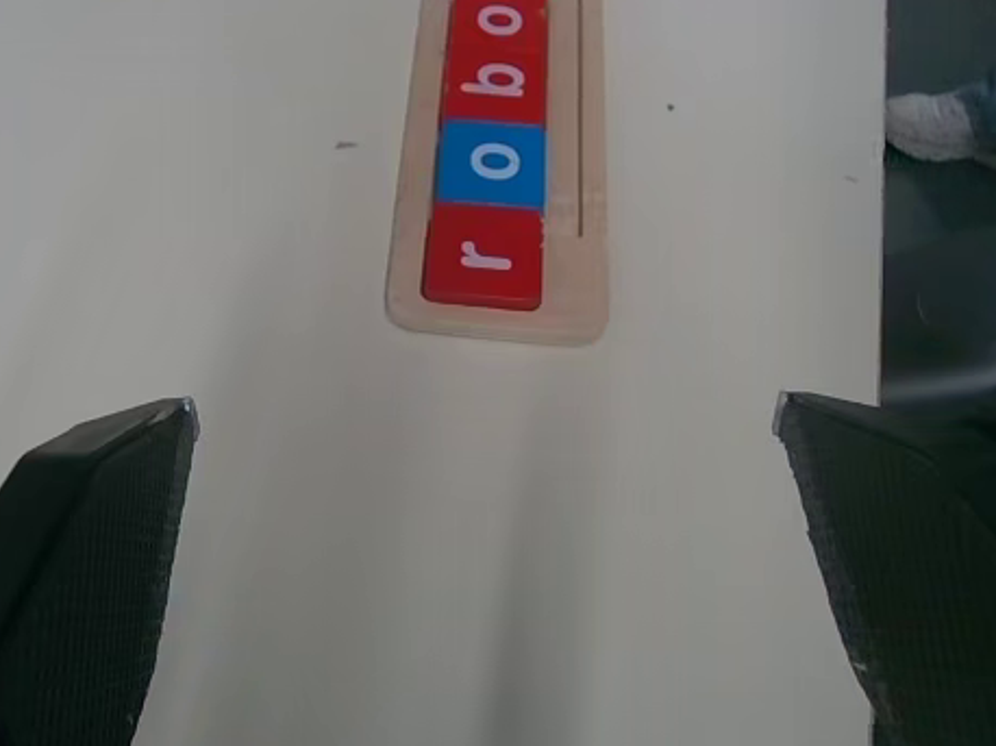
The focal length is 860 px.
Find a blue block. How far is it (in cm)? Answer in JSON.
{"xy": [488, 162], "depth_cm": 26.0}
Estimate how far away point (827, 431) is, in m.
0.094
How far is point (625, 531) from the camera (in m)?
0.215
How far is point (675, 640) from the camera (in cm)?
20.1
